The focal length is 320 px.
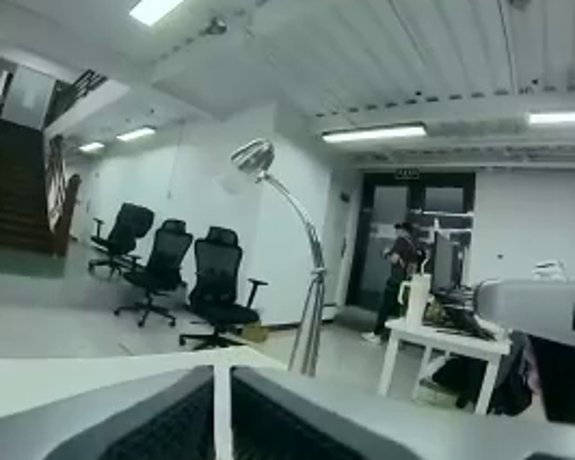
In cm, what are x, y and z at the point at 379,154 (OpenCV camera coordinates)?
(142.3, -114.1, 495.4)

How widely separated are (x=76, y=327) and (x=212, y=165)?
99.91 inches

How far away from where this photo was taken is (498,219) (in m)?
4.28

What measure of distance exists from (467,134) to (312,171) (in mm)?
2004

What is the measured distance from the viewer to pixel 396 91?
10.609 ft

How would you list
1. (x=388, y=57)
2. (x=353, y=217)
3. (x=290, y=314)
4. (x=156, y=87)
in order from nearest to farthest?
1. (x=388, y=57)
2. (x=156, y=87)
3. (x=290, y=314)
4. (x=353, y=217)

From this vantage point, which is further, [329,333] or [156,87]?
[329,333]

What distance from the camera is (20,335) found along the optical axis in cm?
189.4

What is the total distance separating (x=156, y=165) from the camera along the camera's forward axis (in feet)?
15.41

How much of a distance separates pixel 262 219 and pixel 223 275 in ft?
3.03

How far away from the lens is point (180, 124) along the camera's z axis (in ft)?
14.92

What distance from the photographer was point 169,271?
130.84 inches

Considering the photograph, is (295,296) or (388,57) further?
(295,296)

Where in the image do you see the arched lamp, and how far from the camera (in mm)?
(253, 158), 461 mm

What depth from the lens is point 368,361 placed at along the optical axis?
3.44 m

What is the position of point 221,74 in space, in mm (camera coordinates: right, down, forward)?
(-666, -1678, 3224)

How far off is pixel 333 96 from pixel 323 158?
1.06 meters

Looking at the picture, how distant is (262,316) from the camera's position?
12.380 feet
